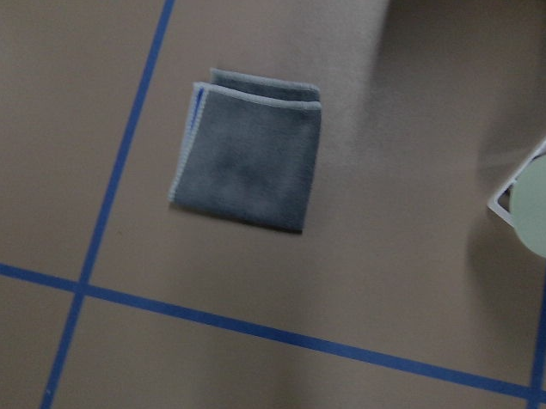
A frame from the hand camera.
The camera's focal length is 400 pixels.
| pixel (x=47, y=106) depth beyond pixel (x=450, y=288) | 2.1 inches |
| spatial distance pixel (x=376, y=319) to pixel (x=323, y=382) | 2.7 inches |
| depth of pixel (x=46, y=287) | 14.4 inches |
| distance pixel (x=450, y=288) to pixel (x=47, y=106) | 16.3 inches |
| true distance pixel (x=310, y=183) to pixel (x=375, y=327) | 5.3 inches |
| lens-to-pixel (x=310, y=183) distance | 13.9 inches |
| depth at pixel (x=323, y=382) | 13.2 inches |
